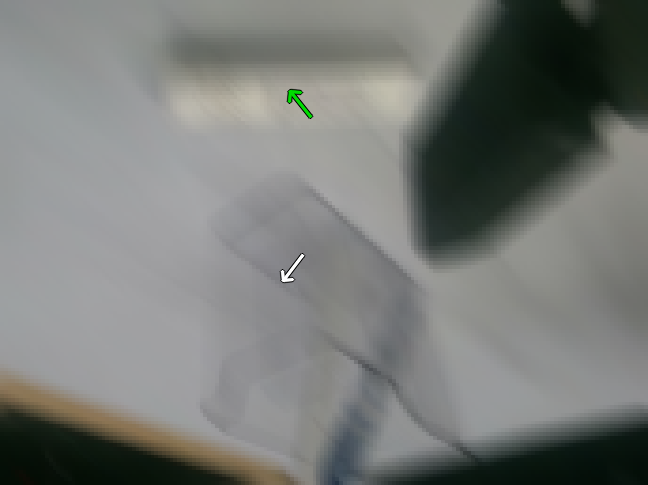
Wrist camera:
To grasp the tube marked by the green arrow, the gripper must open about 0.9 inches.
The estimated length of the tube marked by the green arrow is 3.5 inches.
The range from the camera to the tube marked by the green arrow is 6.8 inches.
